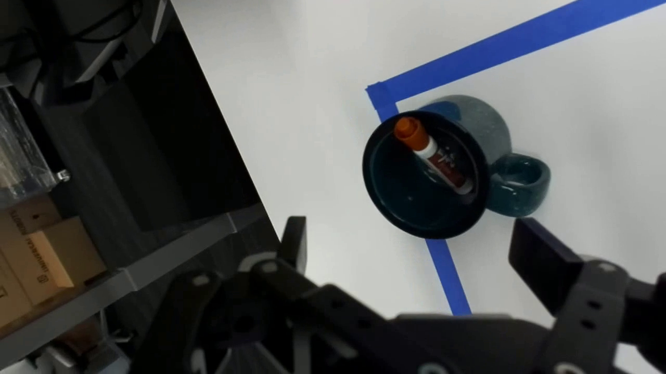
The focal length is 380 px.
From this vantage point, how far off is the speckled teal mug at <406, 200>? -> 32.9 cm
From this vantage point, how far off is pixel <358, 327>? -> 8.4 cm
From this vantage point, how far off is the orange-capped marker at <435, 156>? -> 28.5 cm
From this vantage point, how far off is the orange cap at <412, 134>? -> 25.8 cm
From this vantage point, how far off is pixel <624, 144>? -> 28.1 cm
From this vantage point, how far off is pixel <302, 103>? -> 44.3 cm
